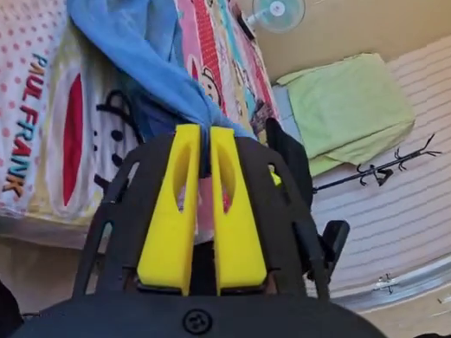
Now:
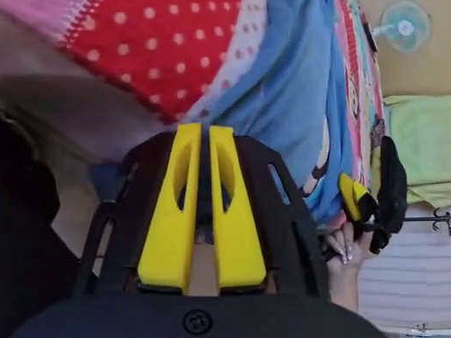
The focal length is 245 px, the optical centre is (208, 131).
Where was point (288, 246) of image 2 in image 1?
on the gripper
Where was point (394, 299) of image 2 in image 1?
[348, 260]
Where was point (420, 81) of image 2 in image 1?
[309, 54]
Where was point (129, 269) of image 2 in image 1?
on the gripper
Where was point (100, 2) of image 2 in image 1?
out of view
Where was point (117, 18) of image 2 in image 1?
out of view
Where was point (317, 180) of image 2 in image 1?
hidden
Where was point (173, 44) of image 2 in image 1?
out of view
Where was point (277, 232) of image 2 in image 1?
on the gripper
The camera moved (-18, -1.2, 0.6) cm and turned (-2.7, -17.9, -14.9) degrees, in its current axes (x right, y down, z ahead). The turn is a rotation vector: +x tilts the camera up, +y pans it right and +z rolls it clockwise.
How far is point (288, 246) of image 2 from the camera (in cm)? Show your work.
Match in image 1: it moves with the camera, so can't triangulate
Estimated depth: about 6.8 cm
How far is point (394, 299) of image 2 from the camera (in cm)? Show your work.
Match in image 1: (348, 260)
Lens distortion: too large to triangulate
Estimated depth: about 148.7 cm
